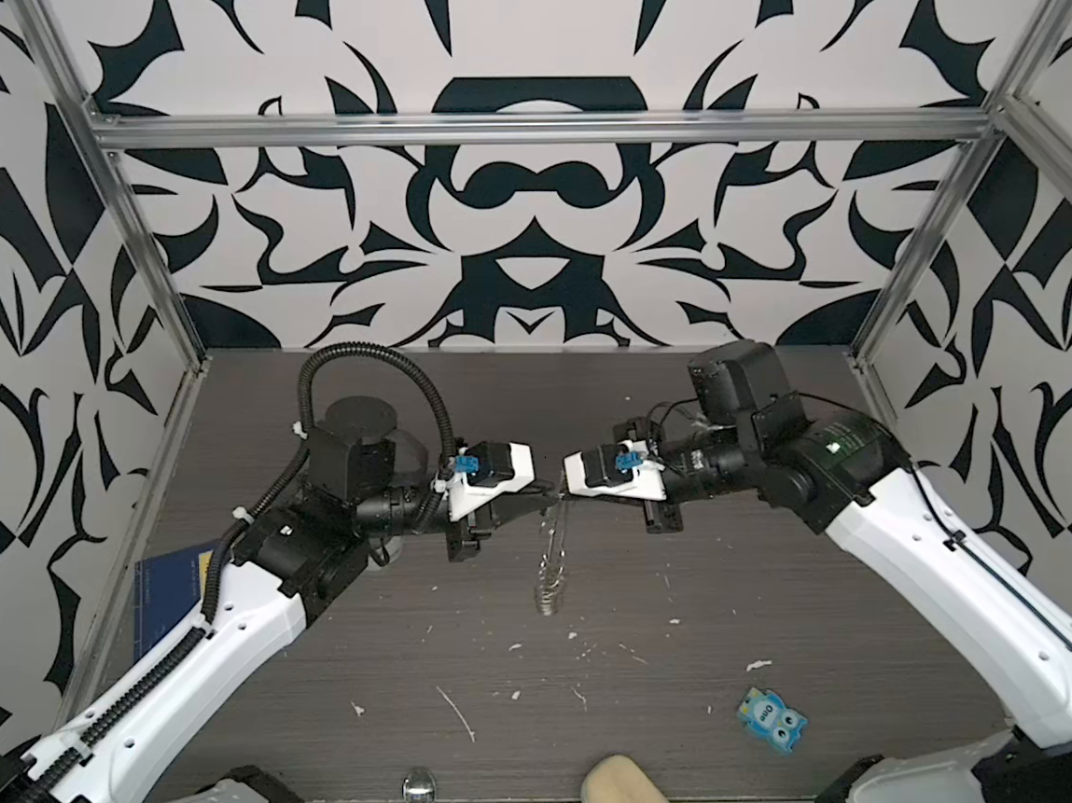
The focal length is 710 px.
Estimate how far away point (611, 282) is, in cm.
116.7
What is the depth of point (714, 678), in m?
0.875
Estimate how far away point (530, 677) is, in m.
0.877
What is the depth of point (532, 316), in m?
1.219
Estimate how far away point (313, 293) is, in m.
1.184
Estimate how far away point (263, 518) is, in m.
0.549
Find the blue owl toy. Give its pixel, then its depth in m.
(766, 713), 0.834 m
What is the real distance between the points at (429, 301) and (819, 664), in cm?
79.2
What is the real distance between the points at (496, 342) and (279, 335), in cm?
38.5
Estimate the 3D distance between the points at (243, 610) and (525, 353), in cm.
82.3
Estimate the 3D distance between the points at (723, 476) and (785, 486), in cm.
7.9
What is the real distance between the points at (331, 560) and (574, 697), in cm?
46.0
